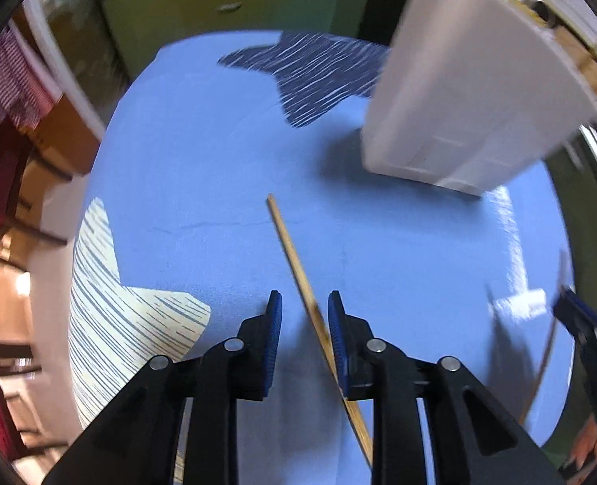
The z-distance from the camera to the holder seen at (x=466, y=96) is 89 millimeters.
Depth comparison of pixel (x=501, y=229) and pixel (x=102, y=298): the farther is pixel (x=501, y=229).
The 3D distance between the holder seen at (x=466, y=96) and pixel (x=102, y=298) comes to 264 millimeters.
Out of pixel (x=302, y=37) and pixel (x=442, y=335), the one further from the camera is pixel (x=302, y=37).
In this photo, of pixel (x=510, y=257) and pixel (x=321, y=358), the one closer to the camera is pixel (x=321, y=358).
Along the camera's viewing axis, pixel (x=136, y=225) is 153 millimeters out.
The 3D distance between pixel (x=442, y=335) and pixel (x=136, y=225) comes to 241 millimeters.
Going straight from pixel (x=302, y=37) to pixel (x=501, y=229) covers 327 millimeters.
